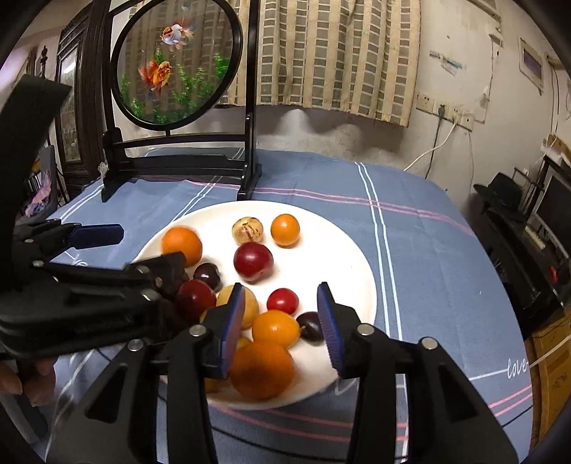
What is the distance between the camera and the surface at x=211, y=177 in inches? ~17.4 inches
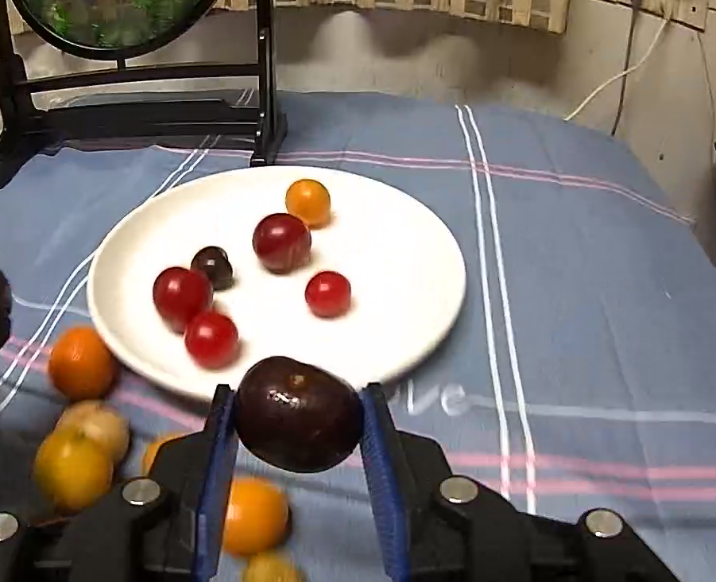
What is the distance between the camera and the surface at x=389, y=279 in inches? ~13.7 inches
